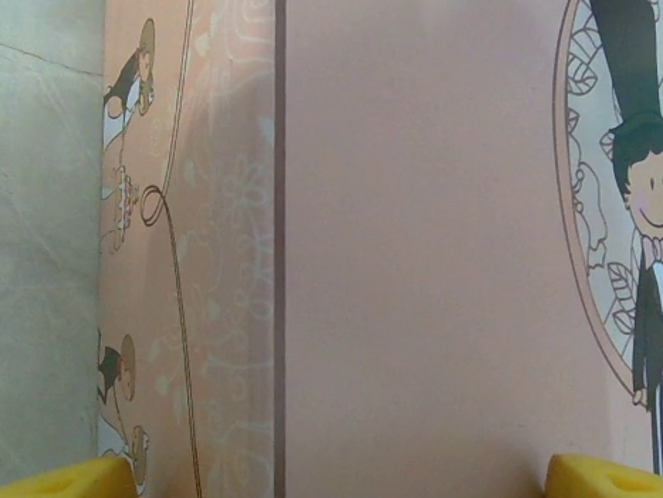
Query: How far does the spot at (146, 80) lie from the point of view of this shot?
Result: roughly 0.103 m
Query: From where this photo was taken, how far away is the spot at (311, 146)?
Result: roughly 0.076 m
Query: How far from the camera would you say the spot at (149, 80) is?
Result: roughly 0.103 m
